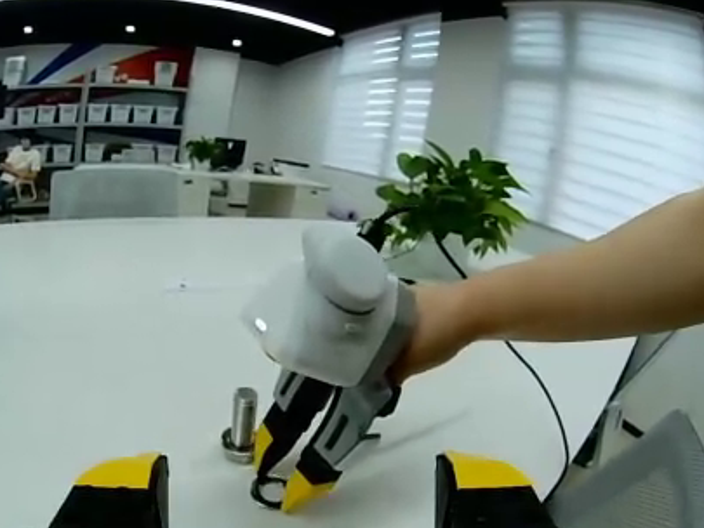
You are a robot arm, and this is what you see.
The camera sees the bolt at x=240, y=421 at a depth of 26 cm.
Measured from the camera, point x=369, y=191 is 382 cm away.
Measured from the camera, point x=553, y=73 sits behind point x=496, y=231 by 123 cm.
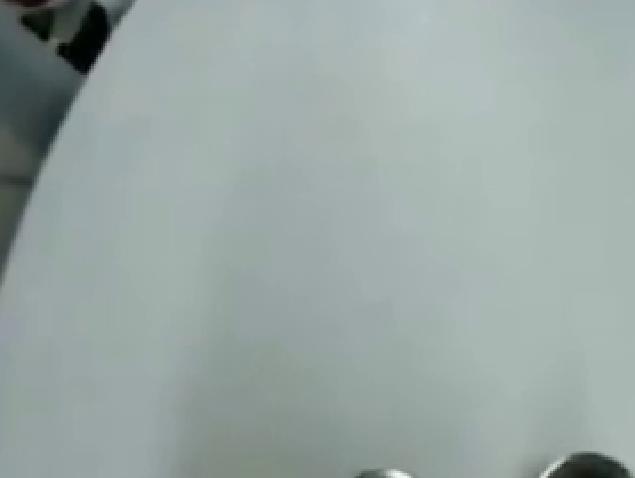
The camera sees point x=58, y=399 at a depth of 14 cm.
Measured from the camera, point x=485, y=37 is 20 cm away.
Measured from the camera, point x=250, y=298 sits behind point x=355, y=467 by 3 cm.
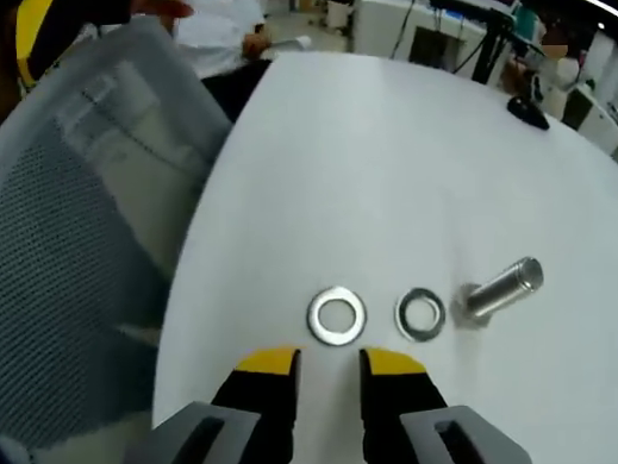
The camera sees the bolt at x=503, y=287 at a depth of 10 cm.
Measured from the camera, point x=480, y=213 is 18 cm away.
Measured from the camera, point x=147, y=125 sits behind point x=307, y=336 by 4 cm.
